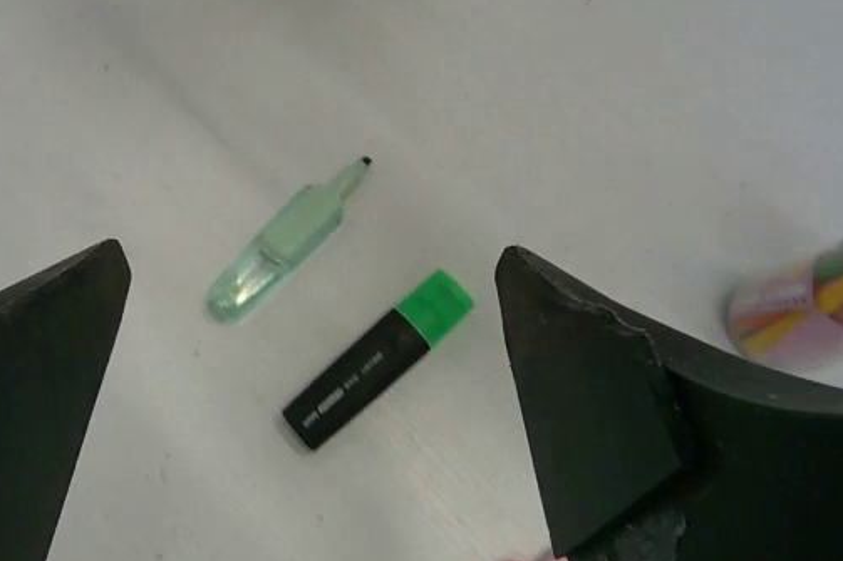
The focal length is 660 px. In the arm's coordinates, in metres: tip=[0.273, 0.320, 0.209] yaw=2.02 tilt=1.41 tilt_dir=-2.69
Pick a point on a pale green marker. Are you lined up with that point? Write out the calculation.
Pale green marker: pixel (305, 221)
Going straight down, the gripper lands at: (325, 414)
Gap right in the image ~ -0.012 m
Gap up in the image ~ 0.096 m
Image right, in the arm's axes = (cos(yaw), sin(yaw)) = (cos(2.02), sin(2.02)) = (-0.434, 0.901)
Image up, in the arm's axes = (-sin(yaw), cos(yaw)) = (-0.901, -0.434)
Move = gap right * image right + gap up * image up = -0.012 * (-0.434, 0.901) + 0.096 * (-0.901, -0.434) = (-0.081, -0.052) m
Target = tip + move = (0.273, 0.320) + (-0.081, -0.052) = (0.192, 0.268) m
Distance to move = sqrt((-0.081)**2 + (-0.052)**2) = 0.096 m
Lined up (within 0.02 m)? 0.096 >= 0.02, so no
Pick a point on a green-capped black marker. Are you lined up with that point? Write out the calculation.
Green-capped black marker: pixel (409, 330)
Going straight down, the gripper lands at: (325, 414)
Gap right in the image ~ 0.040 m
Gap up in the image ~ 0.037 m
Image right, in the arm's axes = (cos(yaw), sin(yaw)) = (cos(2.02), sin(2.02)) = (-0.434, 0.901)
Image up, in the arm's axes = (-sin(yaw), cos(yaw)) = (-0.901, -0.434)
Move = gap right * image right + gap up * image up = 0.040 * (-0.434, 0.901) + 0.037 * (-0.901, -0.434) = (-0.051, 0.020) m
Target = tip + move = (0.273, 0.320) + (-0.051, 0.020) = (0.222, 0.340) m
Distance to move = sqrt((-0.051)**2 + 0.020**2) = 0.055 m
Lined up (within 0.02 m)? 0.055 >= 0.02, so no
